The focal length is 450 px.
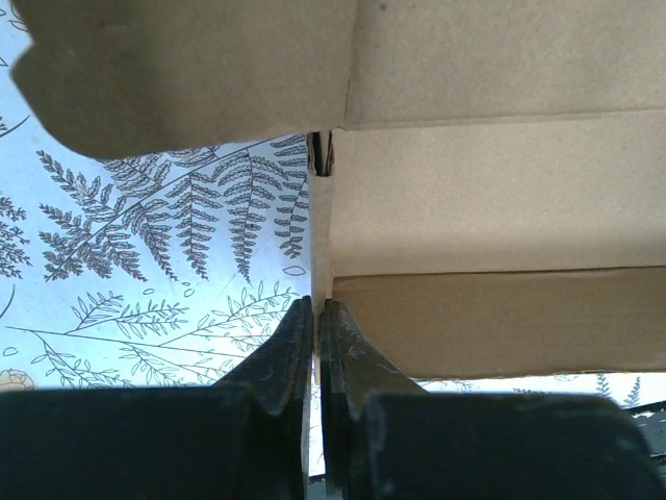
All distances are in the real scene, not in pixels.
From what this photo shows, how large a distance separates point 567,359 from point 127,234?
7.04 inches

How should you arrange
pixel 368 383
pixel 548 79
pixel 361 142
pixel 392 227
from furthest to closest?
pixel 392 227
pixel 361 142
pixel 548 79
pixel 368 383

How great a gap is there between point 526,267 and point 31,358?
0.221 metres

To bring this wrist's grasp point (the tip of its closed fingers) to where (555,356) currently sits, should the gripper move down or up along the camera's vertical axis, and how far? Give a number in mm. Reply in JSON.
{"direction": "down", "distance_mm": 21}

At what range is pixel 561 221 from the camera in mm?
176

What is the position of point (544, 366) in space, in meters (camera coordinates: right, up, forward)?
(0.081, -0.044, 0.169)

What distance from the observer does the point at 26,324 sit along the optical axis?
0.626ft

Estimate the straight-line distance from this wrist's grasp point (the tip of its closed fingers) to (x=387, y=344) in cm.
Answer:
3.8

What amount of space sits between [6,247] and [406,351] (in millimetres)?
163

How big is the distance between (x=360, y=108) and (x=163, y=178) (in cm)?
10.0

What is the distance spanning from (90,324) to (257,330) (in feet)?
0.239

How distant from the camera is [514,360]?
0.559ft

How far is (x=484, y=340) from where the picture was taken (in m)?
0.174

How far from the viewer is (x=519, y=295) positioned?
0.602ft

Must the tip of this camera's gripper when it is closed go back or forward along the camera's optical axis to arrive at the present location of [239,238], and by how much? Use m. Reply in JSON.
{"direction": "forward", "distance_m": 0.034}

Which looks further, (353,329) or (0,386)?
(0,386)

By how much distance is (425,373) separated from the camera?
0.551 ft

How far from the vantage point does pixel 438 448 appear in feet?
0.100

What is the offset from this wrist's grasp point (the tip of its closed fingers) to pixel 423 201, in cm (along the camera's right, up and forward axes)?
(3.7, 3.8, 2.0)

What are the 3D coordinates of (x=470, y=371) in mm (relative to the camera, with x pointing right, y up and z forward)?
(52, -46, 168)

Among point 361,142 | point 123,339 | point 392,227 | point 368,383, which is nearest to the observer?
point 368,383

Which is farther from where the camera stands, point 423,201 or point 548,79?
point 423,201

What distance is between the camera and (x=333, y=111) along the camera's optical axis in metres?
0.099

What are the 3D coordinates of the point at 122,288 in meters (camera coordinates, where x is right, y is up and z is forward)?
(-0.089, -0.016, 0.187)

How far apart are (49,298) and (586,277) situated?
22.6cm

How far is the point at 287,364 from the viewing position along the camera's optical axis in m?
0.088

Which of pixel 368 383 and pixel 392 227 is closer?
pixel 368 383
